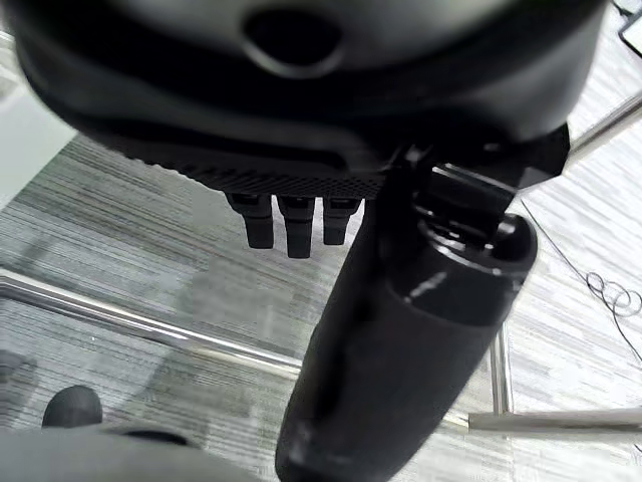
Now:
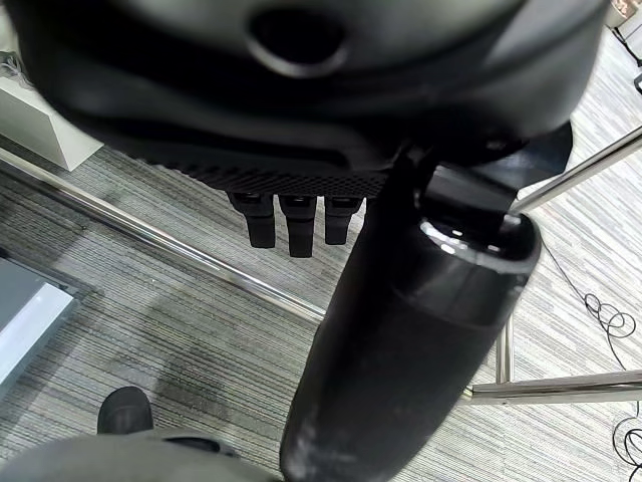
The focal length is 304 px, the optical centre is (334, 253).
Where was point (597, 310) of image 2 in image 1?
[600, 290]
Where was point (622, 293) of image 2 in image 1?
[625, 266]
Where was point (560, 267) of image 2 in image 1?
[558, 248]
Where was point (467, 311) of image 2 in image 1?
on the gripper
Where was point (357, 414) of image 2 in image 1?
on the gripper
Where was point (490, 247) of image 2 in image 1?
on the gripper
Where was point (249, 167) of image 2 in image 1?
on the gripper
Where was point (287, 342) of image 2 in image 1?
[258, 385]
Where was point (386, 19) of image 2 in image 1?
on the gripper
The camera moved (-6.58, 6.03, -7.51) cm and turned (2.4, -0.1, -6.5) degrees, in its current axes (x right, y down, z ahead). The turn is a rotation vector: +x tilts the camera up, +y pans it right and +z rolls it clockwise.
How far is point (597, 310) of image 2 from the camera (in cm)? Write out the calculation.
In image 1: (600, 290)
Lens distortion: small
Corrected for the turn = (600, 290) rotated by (-2.4, 0.1, 6.5) degrees = (596, 333)
Parallax in y = 333 - 310 = 23 px
Pixels from centre = 333 - 253 = 80 px
Depth = (focal length · move down - pixels from centre · move ahead) / parallax = (304 · 6.03 - 80 · (-7.51)) / 23 = (1833.12 - (-600.8)) / 23 = 2433.92 / 23 = 105.8 cm
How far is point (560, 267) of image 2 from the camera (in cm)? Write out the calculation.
In image 1: (558, 248)
Lens distortion: small
Corrected for the turn = (558, 248) rotated by (-2.4, 0.1, 6.5) degrees = (558, 286)
Parallax in y = 286 - 267 = 19 px
Pixels from centre = 286 - 253 = 33 px
Depth = (focal length · move down - pixels from centre · move ahead) / parallax = (304 · 6.03 - 33 · (-7.51)) / 19 = (1833.12 - (-247.83)) / 19 = 2080.95 / 19 = 109.5 cm
